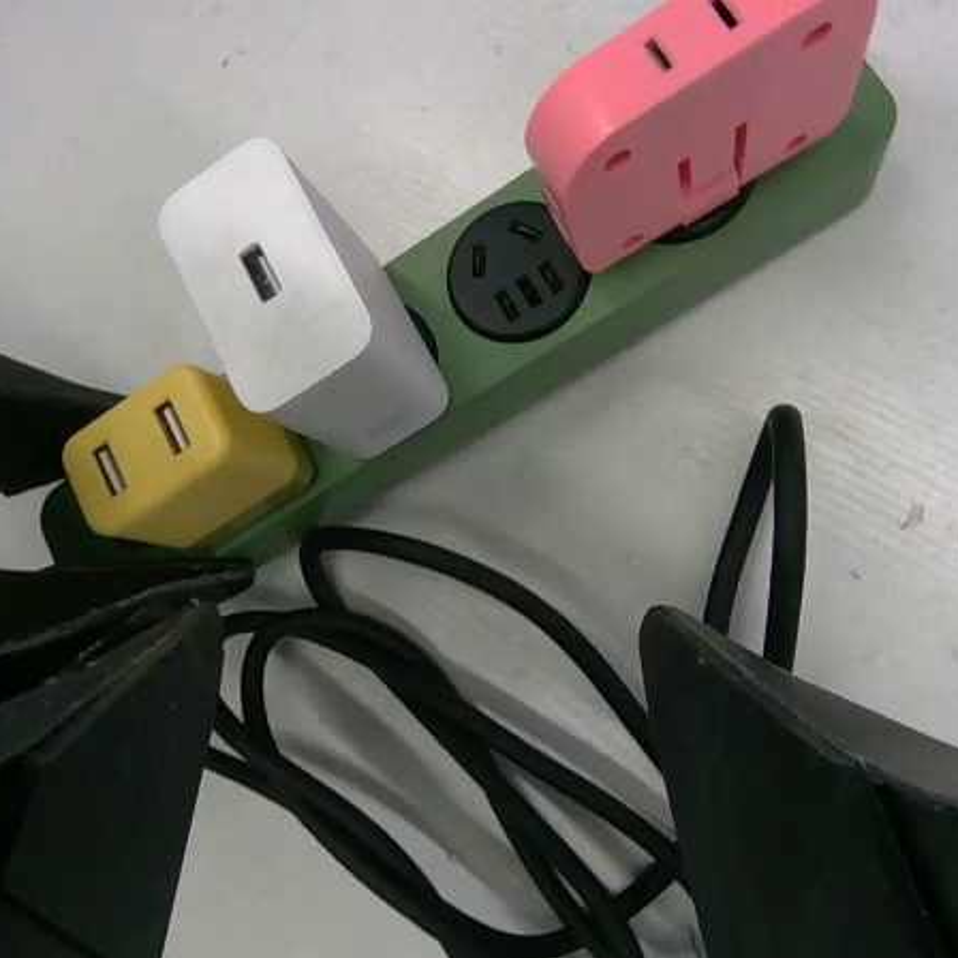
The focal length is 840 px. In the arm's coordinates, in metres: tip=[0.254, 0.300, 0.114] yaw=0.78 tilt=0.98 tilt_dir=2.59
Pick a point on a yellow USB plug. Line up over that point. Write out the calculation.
Yellow USB plug: at (176, 469)
Going straight down, the gripper lands at: (539, 610)
Error right in the picture ≈ -0.062 m
Error up in the picture ≈ 0.032 m
Picture right, in the arm's axes = (cos(yaw), sin(yaw)) = (cos(0.78), sin(0.78)) = (0.711, 0.703)
Picture up, in the arm's axes = (-sin(yaw), cos(yaw)) = (-0.703, 0.711)
Move = error right × picture right + error up × picture up = -0.062 × (0.711, 0.703) + 0.032 × (-0.703, 0.711) = (-0.067, -0.021) m
Target = tip + move = (0.254, 0.300) + (-0.067, -0.021) = (0.187, 0.279) m
Length of the move = √((-0.067)² + (-0.021)²) = 0.070 m
Lined up before moving (within 0.02 m)? 0.070 ≥ 0.02, so no
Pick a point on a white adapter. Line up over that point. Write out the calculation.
White adapter: at (315, 336)
Going straight down, the gripper lands at: (539, 610)
Error right in the picture ≈ -0.022 m
Error up in the picture ≈ 0.054 m
Picture right, in the arm's axes = (cos(yaw), sin(yaw)) = (cos(0.78), sin(0.78)) = (0.711, 0.703)
Picture up, in the arm's axes = (-sin(yaw), cos(yaw)) = (-0.703, 0.711)
Move = error right × picture right + error up × picture up = -0.022 × (0.711, 0.703) + 0.054 × (-0.703, 0.711) = (-0.054, 0.023) m
Target = tip + move = (0.254, 0.300) + (-0.054, 0.023) = (0.200, 0.323) m
Length of the move = √((-0.054)² + 0.023²) = 0.059 m
Lined up before moving (within 0.02 m)? 0.059 ≥ 0.02, so no
